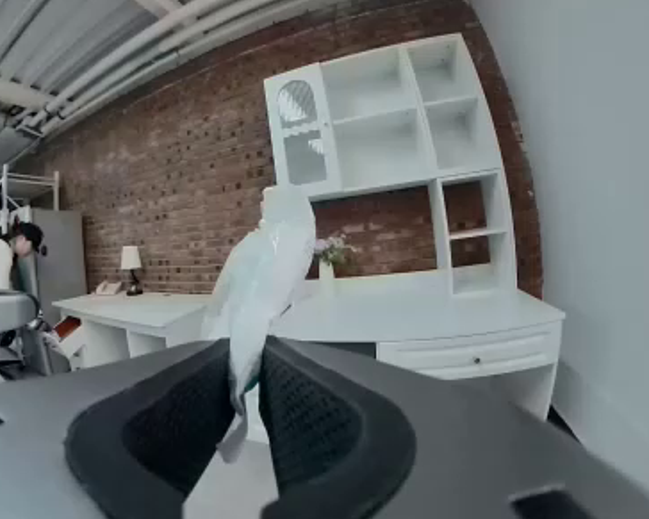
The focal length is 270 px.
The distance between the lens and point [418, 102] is 1.11 m.
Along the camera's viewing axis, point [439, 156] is 1.35 m out.
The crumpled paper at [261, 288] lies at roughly 0.11 m from the camera.
